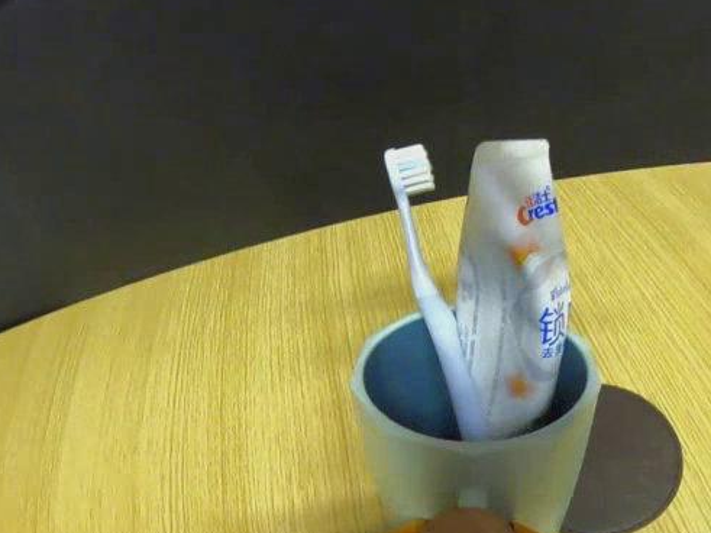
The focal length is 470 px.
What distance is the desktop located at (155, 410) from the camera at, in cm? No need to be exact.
31 cm
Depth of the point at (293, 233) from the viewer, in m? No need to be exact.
0.39 m
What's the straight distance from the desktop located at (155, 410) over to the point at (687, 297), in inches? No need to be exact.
16 in
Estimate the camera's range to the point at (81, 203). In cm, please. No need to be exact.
32 cm
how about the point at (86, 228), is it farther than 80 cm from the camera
nope
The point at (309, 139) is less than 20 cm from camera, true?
nope
